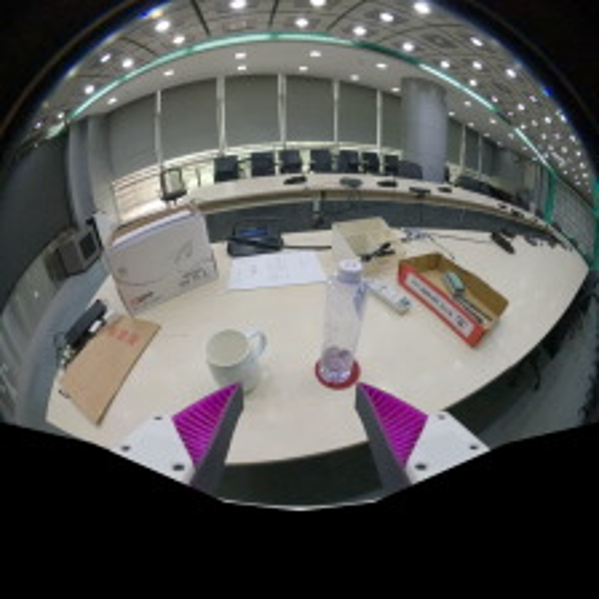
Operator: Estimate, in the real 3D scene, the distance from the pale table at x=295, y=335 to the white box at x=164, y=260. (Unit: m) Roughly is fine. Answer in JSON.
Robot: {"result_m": 0.4}
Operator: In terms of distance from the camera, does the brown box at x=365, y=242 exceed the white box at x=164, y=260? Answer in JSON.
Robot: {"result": true}
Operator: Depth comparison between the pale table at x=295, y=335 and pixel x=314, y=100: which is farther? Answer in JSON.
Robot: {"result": "pixel x=314, y=100"}
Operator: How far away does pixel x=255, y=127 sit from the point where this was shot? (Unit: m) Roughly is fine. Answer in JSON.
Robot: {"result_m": 4.0}
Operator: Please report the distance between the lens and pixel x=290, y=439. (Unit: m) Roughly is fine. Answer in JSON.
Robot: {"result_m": 0.3}
